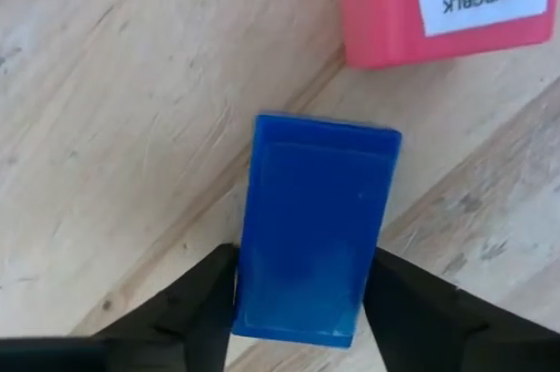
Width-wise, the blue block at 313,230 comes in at 3 centimetres.
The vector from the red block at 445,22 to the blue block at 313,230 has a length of 5 centimetres.
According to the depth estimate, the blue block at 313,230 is 9 centimetres from the camera.
